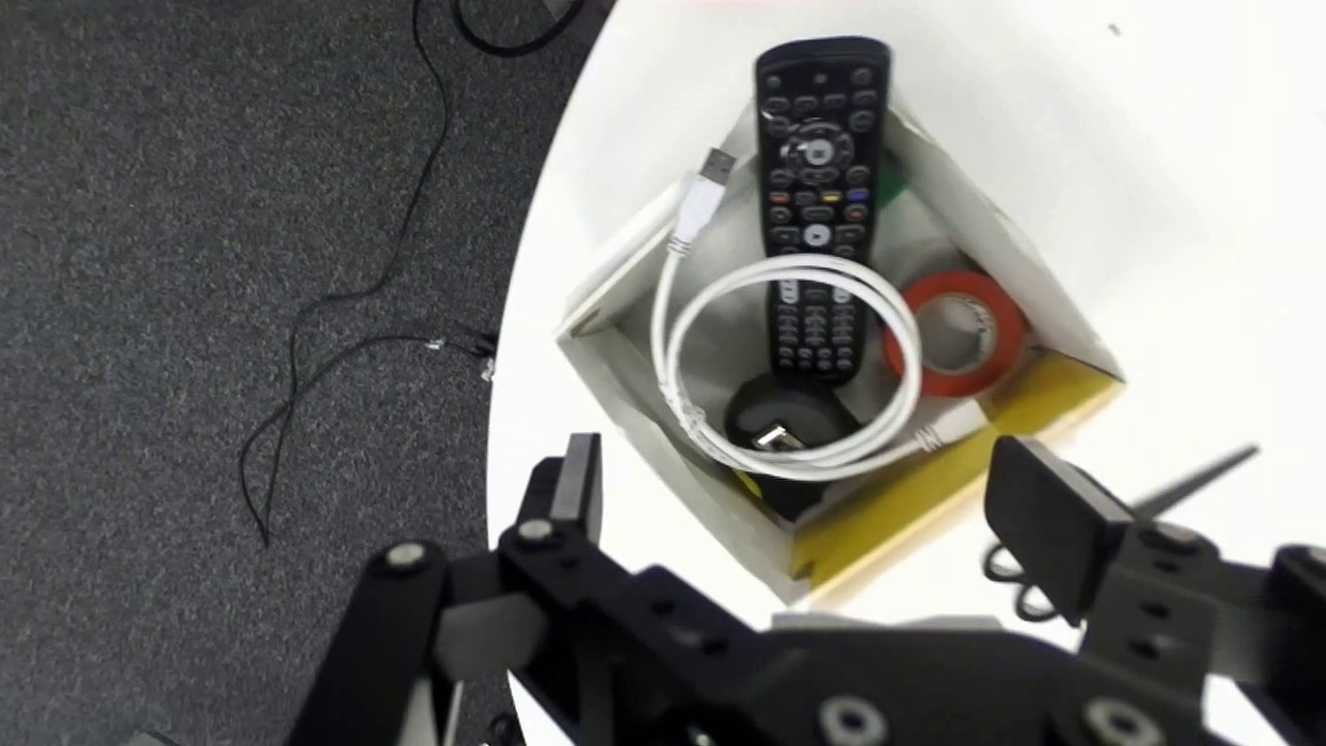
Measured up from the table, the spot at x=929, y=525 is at 3.8 in.
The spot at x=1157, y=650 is 12.9 in above the table.
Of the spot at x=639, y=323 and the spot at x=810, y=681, the spot at x=810, y=681 is higher.
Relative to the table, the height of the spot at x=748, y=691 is 13.7 in.
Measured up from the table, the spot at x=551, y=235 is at 0.0 in.
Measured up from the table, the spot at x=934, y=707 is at 13.4 in.
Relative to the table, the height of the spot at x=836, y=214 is 3.9 in.
